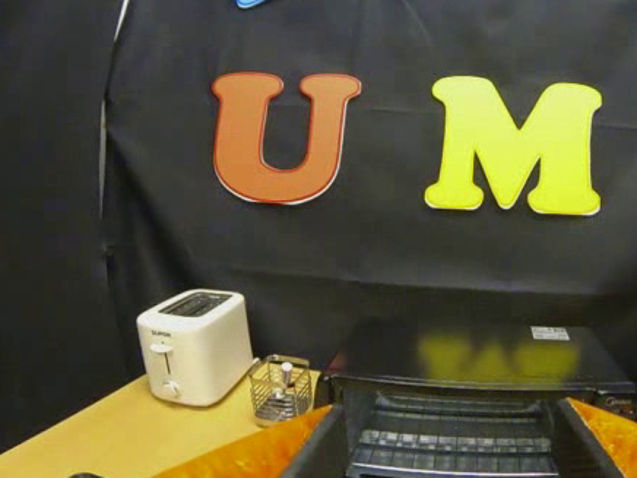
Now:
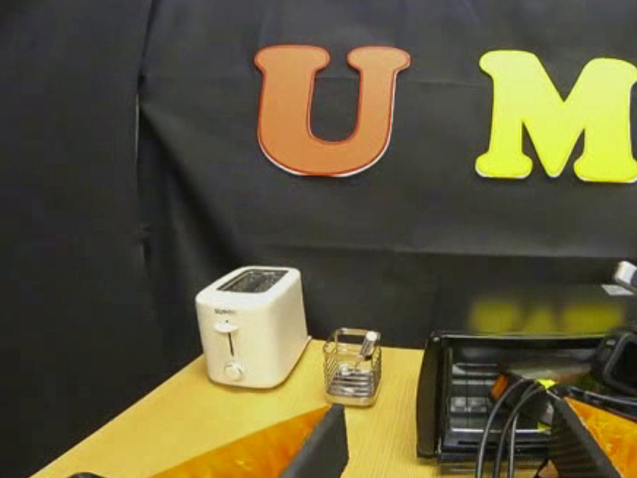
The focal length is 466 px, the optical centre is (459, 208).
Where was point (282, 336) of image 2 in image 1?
[217, 359]
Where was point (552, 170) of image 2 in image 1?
[505, 201]
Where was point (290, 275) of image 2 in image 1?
[232, 300]
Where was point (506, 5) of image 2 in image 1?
[463, 28]
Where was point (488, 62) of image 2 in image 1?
[441, 88]
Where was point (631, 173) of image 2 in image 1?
[590, 205]
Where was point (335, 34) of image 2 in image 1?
[290, 60]
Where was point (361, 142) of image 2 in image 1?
[311, 170]
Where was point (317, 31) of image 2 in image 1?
[273, 57]
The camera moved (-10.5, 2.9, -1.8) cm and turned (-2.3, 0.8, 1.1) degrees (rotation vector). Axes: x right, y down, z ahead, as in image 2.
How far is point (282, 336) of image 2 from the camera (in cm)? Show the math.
Same point in image 1: (217, 359)
Lens distortion: too large to triangulate
Depth by eye: about 59.5 cm
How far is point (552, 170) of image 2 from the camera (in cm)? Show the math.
Same point in image 1: (505, 201)
Lens distortion: too large to triangulate
Depth by eye: about 85.7 cm
